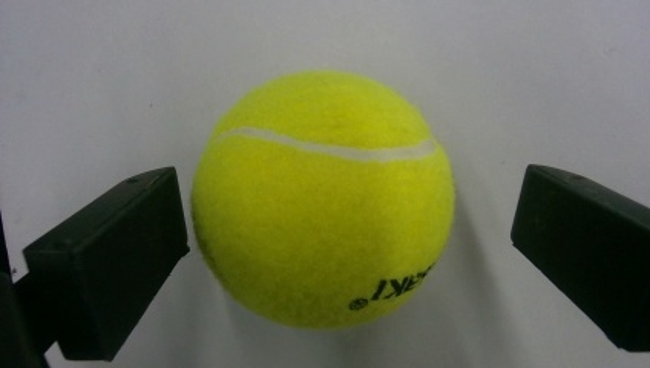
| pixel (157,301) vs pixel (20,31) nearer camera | Pixel (157,301) |
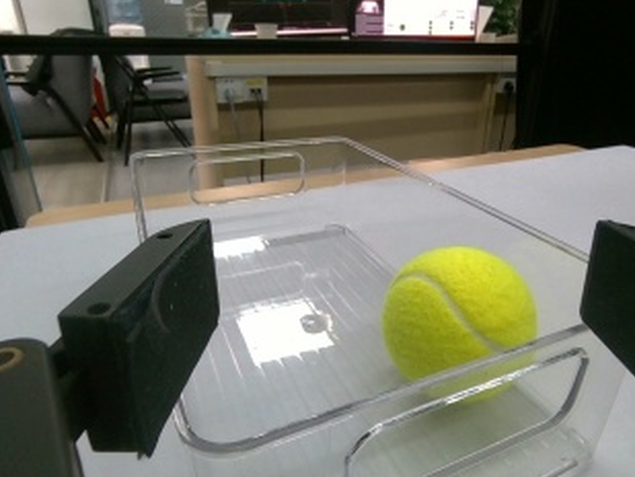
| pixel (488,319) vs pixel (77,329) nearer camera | Pixel (77,329) |
